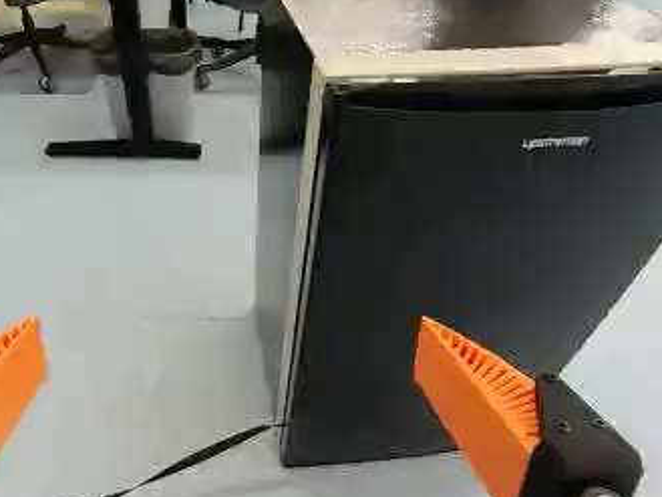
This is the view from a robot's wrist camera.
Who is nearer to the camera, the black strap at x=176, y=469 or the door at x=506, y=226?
the door

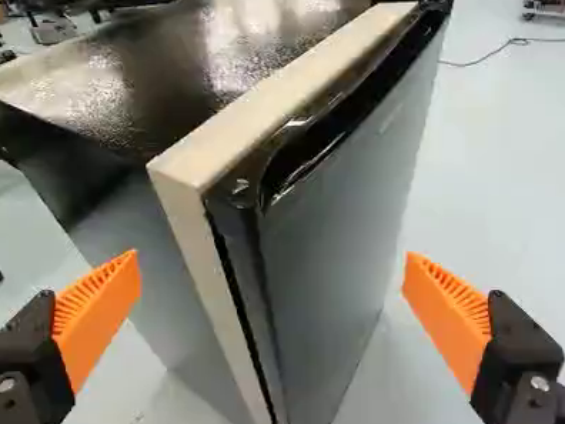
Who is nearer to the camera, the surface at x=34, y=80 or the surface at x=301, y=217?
the surface at x=301, y=217

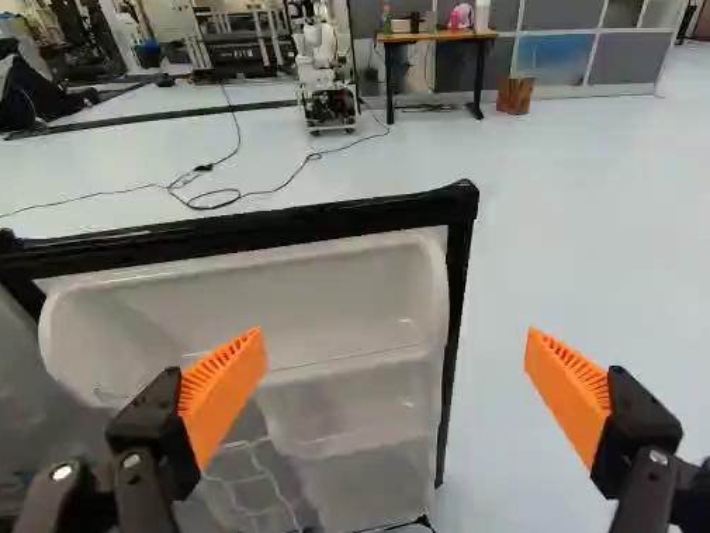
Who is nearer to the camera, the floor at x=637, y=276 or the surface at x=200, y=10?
the floor at x=637, y=276

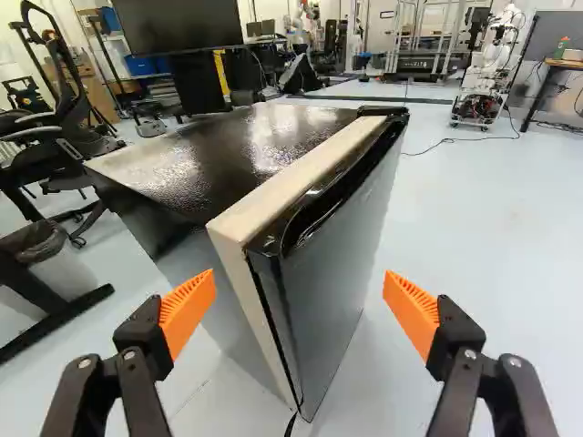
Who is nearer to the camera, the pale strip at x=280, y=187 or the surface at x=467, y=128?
the pale strip at x=280, y=187

